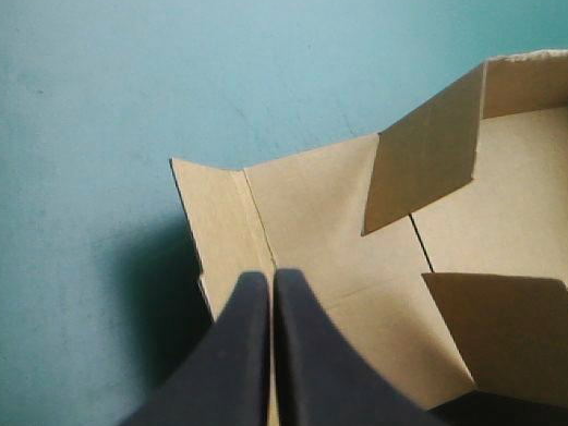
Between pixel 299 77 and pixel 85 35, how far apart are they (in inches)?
6.93

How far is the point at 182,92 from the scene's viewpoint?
397 millimetres

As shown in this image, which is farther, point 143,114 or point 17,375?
point 143,114

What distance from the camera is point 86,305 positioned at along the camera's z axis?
315 millimetres

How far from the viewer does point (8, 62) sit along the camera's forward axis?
34.2 cm

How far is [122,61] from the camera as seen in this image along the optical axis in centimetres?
38.2

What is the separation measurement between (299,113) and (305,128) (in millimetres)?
13

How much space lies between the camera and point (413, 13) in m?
0.567

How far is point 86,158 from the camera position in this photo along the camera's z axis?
0.345 m

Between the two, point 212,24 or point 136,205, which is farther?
point 212,24

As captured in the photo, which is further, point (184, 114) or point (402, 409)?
point (184, 114)

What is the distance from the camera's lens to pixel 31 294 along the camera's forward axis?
0.997 feet

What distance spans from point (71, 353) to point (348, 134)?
0.274 m

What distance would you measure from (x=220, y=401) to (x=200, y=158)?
322mm

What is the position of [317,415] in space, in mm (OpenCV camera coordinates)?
(4, 25, 68)

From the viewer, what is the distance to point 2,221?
30.9cm

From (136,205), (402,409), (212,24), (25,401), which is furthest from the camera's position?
(212,24)

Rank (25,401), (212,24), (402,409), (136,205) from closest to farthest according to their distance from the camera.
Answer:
(402,409), (25,401), (136,205), (212,24)

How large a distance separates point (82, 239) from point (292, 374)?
0.903 ft

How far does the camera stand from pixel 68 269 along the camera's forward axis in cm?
31.7

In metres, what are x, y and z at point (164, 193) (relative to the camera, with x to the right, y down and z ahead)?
(-0.081, -0.013, 0.362)

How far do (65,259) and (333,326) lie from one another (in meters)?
0.265

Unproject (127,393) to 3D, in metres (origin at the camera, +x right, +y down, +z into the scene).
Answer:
(-0.088, 0.101, 0.310)
